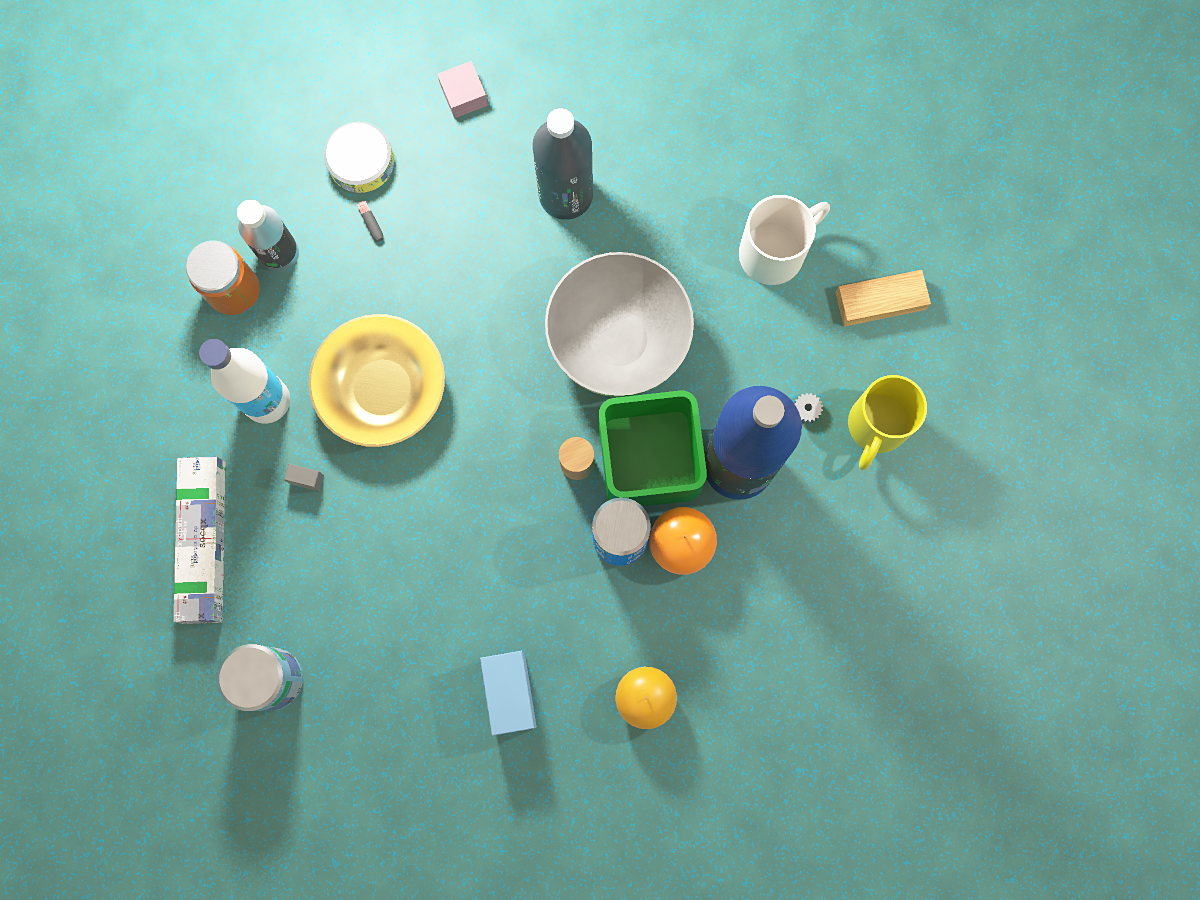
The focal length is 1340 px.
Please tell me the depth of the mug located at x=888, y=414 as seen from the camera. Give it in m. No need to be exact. 1.7
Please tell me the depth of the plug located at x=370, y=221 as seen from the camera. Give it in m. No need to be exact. 1.7
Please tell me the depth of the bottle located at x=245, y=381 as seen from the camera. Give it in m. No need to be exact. 1.5
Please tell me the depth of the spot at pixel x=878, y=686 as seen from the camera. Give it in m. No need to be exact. 1.6
